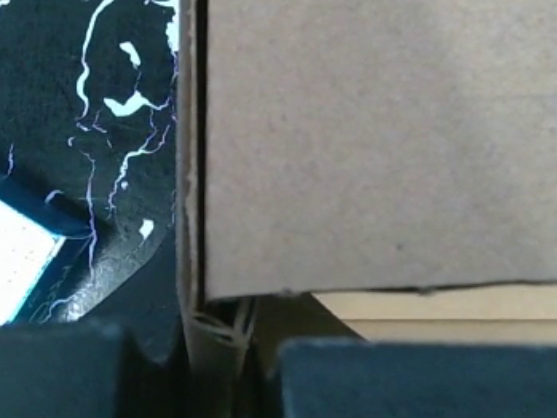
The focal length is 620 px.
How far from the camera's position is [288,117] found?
2.87 inches

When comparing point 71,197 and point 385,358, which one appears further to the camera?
point 71,197

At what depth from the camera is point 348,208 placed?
2.79 inches

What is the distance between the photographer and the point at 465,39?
0.077 m

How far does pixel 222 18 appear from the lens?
0.075 metres

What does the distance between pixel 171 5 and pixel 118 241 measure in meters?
0.094

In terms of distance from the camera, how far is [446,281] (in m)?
0.069

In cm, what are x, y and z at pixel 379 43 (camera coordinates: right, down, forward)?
(1.2, -2.0, 7.6)

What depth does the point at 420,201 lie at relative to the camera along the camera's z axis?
7.2cm

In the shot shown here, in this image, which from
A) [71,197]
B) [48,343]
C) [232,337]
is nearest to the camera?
[48,343]

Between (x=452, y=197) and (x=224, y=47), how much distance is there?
0.032 meters

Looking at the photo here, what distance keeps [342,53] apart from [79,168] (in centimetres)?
17.8

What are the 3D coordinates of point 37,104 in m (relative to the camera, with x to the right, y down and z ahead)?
(-0.093, -0.040, 0.232)

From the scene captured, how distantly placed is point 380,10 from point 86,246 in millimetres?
178

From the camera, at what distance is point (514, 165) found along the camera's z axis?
0.074m

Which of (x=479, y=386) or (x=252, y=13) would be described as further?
(x=252, y=13)

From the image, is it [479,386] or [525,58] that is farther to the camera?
[525,58]

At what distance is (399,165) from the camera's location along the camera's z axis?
0.073 meters

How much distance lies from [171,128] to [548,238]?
0.181 meters

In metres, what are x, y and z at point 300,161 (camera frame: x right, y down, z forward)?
(0.002, -0.005, 0.072)

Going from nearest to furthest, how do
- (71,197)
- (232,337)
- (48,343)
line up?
(48,343) < (232,337) < (71,197)

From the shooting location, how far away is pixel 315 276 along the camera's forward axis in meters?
0.068
